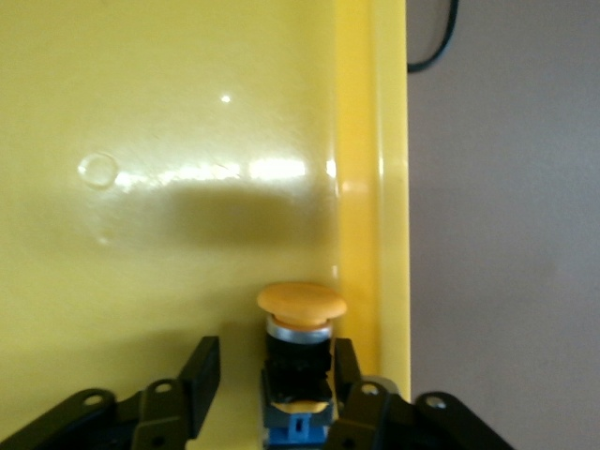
The yellow tray located at (187, 112) has a depth from the camera of 163 millimetres.
From the viewpoint of this photo, the yellow-capped button located at (298, 323) is 154 millimetres away.
The spot at (121, 385) and the spot at (30, 80) are 141 millimetres apart.
By my estimate, the spot at (121, 385) is 168 millimetres from the camera.
The estimated depth of the spot at (482, 352) from the camera is 200 millimetres.
The spot at (323, 372) is at a depth of 155 millimetres.
The depth of the spot at (554, 108) is 196 millimetres.
